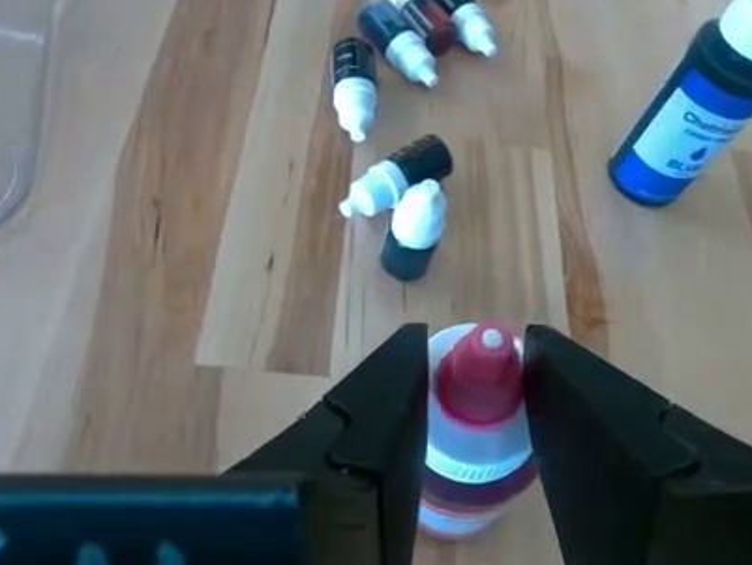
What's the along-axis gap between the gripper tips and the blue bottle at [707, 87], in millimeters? 126 mm more.
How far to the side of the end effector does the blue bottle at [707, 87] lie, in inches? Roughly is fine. Maybe 3 in to the right.
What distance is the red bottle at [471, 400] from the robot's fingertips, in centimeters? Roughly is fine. The fingertips are 1 cm from the red bottle at [471, 400].
